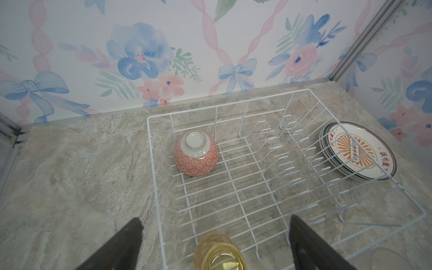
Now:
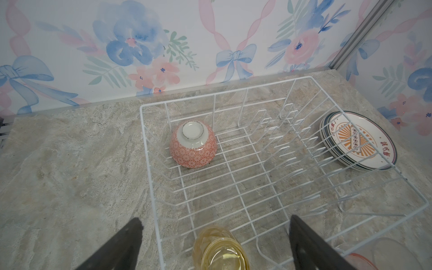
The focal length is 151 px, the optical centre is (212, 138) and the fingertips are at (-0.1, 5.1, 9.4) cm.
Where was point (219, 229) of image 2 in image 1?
[219, 235]
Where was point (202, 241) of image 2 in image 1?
[203, 246]
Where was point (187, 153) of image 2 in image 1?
[190, 161]
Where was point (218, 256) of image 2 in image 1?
[218, 261]
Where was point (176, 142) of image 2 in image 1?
[180, 150]
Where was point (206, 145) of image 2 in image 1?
[208, 154]
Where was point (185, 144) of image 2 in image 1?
[188, 153]
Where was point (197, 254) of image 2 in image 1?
[198, 259]
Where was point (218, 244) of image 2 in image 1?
[217, 249]
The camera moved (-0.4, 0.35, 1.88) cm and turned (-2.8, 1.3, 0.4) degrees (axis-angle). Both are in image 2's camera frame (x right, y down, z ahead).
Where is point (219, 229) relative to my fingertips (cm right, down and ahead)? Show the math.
Match in image 1: (219, 235)
Lens distortion: small
Without the rotation = (219, 235) rotated by (2.8, -1.3, -0.4) degrees = (216, 225)
Shift in y = 225 - 229 = -4 px, too small to triangulate
Depth ≈ 25.3 cm
Right of the camera ≈ 1.2 cm
Down from the camera ≈ 14.3 cm
Offset = (right, down, depth) - fingertips = (1.2, 14.3, 25.3) - (-0.1, 5.1, 9.4) = (1.3, 9.2, 15.9) cm
Is that point where the fingertips would close? no
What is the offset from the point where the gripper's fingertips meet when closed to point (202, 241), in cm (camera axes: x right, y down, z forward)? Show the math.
Match in image 1: (203, 246)
Lens distortion: small
Without the rotation = (203, 246) rotated by (2.8, -1.3, -0.4) degrees = (201, 235)
Shift in y = 235 - 241 = -6 px, too small to triangulate
Depth ≈ 23.3 cm
Right of the camera ≈ -1.5 cm
Down from the camera ≈ 14.8 cm
Offset = (right, down, depth) - fingertips = (-1.5, 14.8, 23.3) - (-0.1, 5.1, 9.4) = (-1.4, 9.7, 13.9) cm
Is that point where the fingertips would close? no
